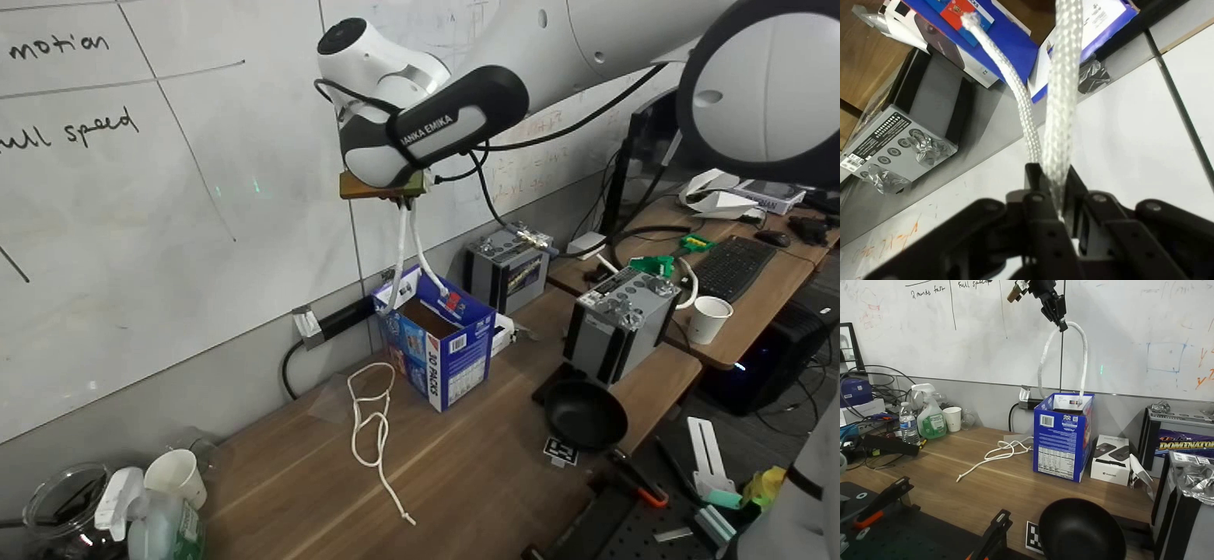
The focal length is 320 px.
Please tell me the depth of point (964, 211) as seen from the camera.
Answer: 0.115 metres
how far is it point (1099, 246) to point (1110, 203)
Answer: 0.021 metres
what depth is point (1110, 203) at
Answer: 0.129 metres
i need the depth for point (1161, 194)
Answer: 0.297 metres
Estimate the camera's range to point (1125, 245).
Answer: 0.096 metres
